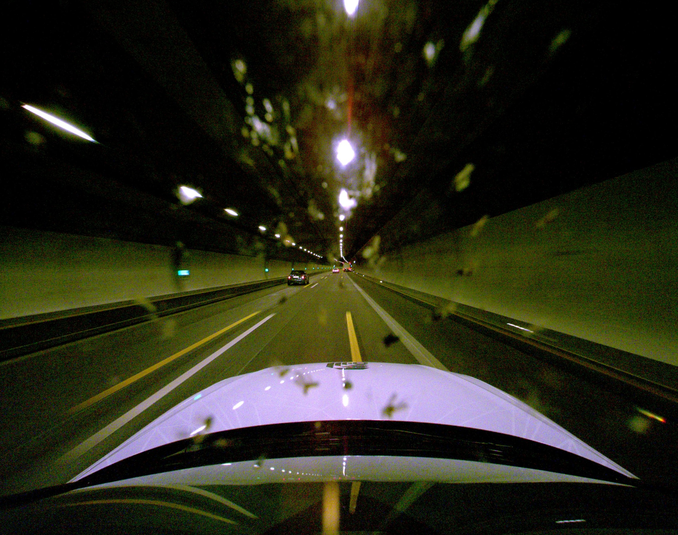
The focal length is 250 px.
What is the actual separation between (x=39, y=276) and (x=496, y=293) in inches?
619

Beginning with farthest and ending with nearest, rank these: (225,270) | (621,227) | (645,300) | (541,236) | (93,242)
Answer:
(225,270), (93,242), (541,236), (621,227), (645,300)

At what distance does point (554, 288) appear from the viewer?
19.2 feet

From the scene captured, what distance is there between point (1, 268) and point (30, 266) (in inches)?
30.3

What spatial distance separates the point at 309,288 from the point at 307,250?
32.9 meters

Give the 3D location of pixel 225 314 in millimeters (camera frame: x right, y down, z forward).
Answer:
(-3921, 1603, 8409)

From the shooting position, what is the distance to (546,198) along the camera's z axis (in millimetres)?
5888

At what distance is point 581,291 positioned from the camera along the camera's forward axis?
5.16m

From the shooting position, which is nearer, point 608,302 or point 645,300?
point 645,300

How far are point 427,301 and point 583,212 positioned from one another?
255 inches

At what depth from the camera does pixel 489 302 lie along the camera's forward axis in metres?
8.04

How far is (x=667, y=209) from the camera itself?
3.85 metres

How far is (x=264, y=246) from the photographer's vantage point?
32.9 meters

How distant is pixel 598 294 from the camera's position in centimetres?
485

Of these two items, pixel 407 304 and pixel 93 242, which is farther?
pixel 93 242

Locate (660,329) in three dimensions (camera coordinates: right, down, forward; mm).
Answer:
(4748, 937, 3800)

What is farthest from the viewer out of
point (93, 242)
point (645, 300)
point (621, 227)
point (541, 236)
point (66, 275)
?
point (93, 242)

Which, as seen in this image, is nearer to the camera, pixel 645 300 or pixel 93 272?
pixel 645 300

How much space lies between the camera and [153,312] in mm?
8019

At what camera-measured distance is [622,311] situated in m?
4.37

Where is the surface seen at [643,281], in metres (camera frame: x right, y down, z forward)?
(4.90, 0.25, 4.15)

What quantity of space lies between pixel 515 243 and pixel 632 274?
2991 mm

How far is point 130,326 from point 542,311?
10653 mm
